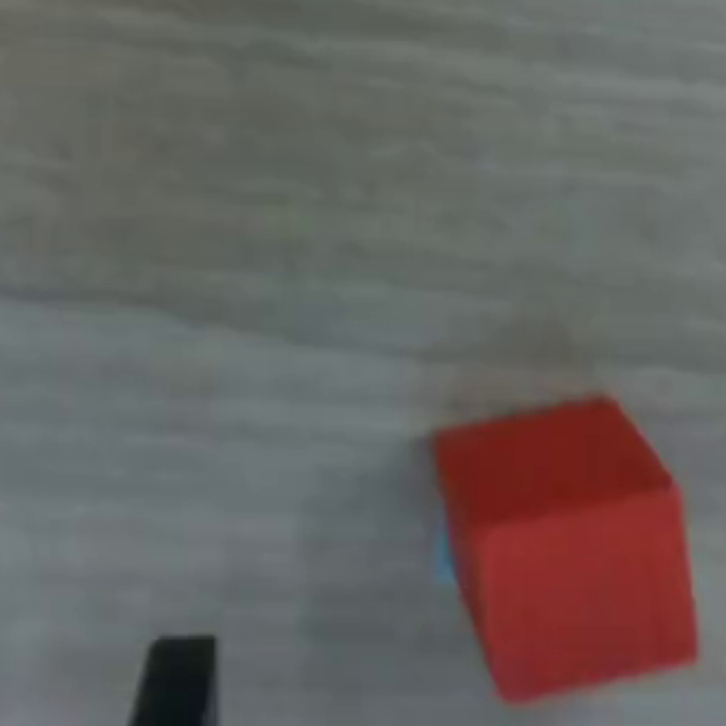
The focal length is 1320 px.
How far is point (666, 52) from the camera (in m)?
0.167
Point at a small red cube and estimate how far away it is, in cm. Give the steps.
Pixel: (565, 504)
Opposite edges: (541, 411), (599, 682)
Span in pixels = sqrt((599 - 541)**2 + (682 - 411)**2) = 277 px
True span ~ 3.5 cm
Depth = focal length * true span / span in pixels = 1320 * 3.5 / 277 = 16.7 cm
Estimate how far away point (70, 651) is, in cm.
18.5
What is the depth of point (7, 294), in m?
0.168
